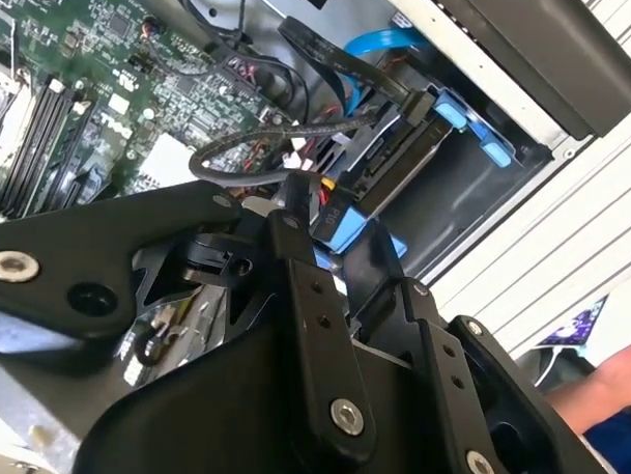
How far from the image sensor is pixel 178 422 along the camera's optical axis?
6.2 cm

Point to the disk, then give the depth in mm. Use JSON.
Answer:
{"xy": [405, 157], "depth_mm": 212}

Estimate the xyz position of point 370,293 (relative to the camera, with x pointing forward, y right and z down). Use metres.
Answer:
(0.132, 0.018, 0.018)

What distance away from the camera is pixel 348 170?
8.84 inches

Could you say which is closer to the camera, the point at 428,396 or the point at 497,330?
the point at 428,396

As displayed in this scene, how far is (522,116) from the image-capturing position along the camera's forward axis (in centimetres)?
18.0

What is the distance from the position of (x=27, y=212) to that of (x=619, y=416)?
87.0 cm

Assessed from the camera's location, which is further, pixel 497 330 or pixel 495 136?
pixel 497 330

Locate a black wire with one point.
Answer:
(311, 39)

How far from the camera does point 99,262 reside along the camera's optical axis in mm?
75

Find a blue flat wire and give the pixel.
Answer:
(384, 40)

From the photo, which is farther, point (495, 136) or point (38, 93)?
point (38, 93)

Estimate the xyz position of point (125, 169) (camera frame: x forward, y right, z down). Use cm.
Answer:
(35.6, -16.5, -5.9)

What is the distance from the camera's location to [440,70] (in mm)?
193

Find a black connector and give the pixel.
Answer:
(330, 207)

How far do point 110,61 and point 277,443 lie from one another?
1.092 ft

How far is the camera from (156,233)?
8.9 centimetres

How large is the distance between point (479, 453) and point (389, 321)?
0.048 m

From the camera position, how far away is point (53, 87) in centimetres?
30.4

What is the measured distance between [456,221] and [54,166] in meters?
0.317

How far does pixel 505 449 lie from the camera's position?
0.097 m
